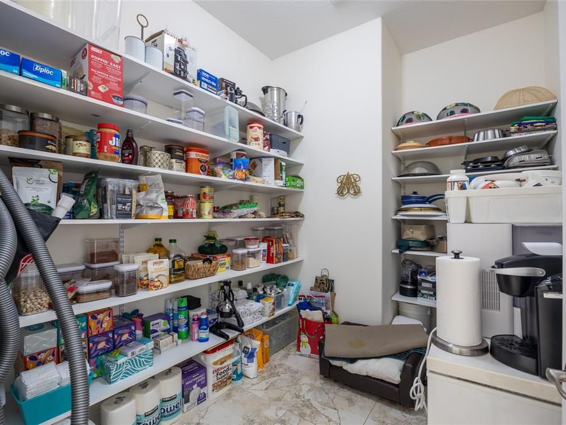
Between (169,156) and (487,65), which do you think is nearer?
(169,156)

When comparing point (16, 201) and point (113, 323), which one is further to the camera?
point (113, 323)

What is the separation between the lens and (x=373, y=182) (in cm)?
241

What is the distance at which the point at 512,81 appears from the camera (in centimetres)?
239

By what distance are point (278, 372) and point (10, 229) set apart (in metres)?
1.92

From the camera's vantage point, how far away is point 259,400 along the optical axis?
179cm

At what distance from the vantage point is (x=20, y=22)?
3.87 ft

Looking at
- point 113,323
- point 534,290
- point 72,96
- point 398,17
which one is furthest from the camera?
point 398,17

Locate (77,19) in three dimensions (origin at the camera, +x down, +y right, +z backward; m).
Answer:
(-0.96, -1.02, -1.36)

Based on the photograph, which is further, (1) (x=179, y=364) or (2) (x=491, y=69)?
(2) (x=491, y=69)

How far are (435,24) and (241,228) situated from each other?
2620 mm

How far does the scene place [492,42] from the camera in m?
2.47

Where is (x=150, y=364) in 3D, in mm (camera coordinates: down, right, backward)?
(870, -756, -1555)

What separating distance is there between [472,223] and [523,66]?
2.27 metres

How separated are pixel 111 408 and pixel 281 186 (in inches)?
75.1

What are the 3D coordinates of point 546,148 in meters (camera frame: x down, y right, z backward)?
(-0.53, 2.19, -2.18)

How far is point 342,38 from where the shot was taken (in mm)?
2625

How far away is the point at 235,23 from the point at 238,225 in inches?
73.3

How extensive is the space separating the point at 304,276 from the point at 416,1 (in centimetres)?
264

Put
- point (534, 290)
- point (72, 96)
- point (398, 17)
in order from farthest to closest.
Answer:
point (398, 17), point (72, 96), point (534, 290)

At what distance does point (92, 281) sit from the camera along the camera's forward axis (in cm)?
149

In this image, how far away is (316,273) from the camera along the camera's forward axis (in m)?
2.74

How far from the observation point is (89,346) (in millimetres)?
1401
